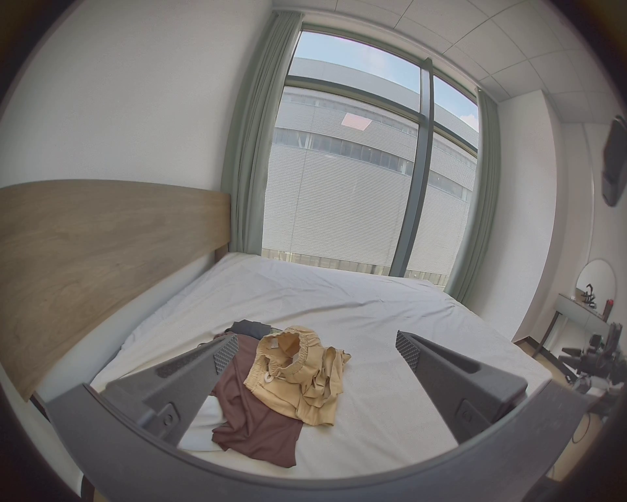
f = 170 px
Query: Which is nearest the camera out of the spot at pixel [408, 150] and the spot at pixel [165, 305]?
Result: Pretty sure it's the spot at pixel [165, 305].
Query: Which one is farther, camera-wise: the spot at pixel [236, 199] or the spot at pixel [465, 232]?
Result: The spot at pixel [465, 232] lies farther out.
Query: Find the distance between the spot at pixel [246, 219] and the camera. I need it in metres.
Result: 1.3 meters from the camera.
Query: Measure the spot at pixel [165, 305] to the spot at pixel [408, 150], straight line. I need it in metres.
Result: The distance is about 2.2 meters.
